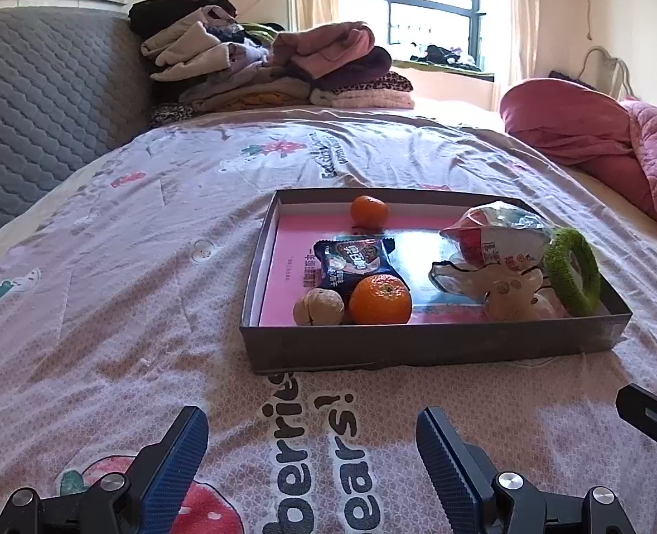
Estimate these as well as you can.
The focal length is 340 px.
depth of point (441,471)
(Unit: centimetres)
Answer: About 8.2 centimetres.
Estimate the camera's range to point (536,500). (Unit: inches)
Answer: About 2.2 inches.
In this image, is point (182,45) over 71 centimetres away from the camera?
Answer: Yes.
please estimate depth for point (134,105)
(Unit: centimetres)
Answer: About 97.8 centimetres.
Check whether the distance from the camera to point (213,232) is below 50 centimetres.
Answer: Yes.
